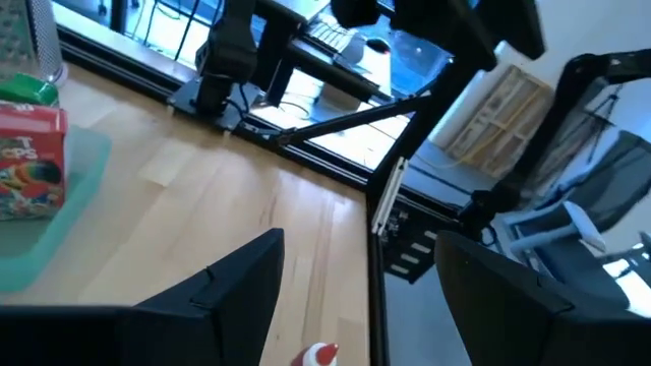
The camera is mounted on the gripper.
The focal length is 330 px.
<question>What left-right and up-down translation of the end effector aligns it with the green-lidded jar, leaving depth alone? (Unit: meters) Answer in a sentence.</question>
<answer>The offset is 0.303 m to the left and 0.036 m up.</answer>
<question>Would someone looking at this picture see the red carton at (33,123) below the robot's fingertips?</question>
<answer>No.</answer>
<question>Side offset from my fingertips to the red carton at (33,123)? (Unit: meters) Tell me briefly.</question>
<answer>For the red carton: 0.276 m to the left.</answer>
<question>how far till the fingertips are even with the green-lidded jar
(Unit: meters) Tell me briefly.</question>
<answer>Close to 0.228 m.</answer>
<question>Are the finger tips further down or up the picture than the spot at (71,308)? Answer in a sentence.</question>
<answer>The finger tips are further up in the picture.</answer>
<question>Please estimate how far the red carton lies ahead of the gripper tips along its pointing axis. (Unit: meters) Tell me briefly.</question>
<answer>0.196 m.</answer>
